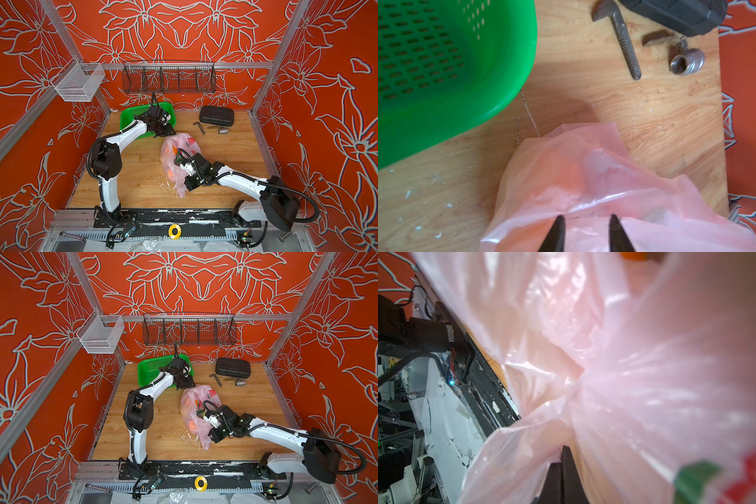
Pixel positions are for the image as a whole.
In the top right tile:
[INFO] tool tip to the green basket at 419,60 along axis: 9.1cm
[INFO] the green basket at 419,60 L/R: left
